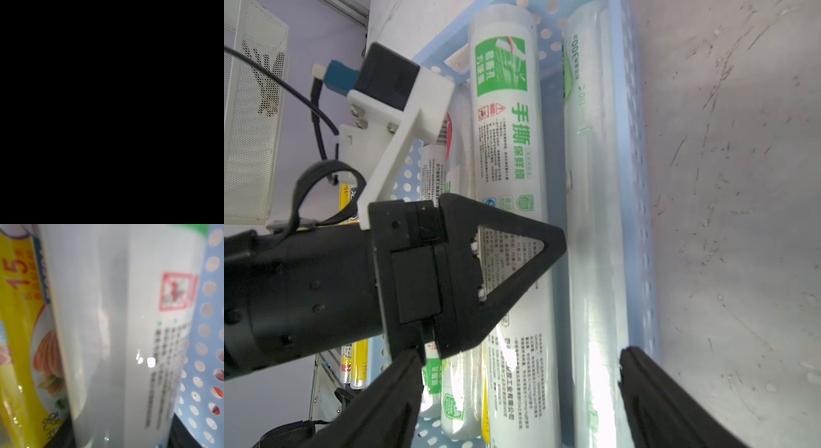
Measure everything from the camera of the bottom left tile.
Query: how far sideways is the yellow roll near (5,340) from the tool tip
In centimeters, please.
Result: 5.4 cm left
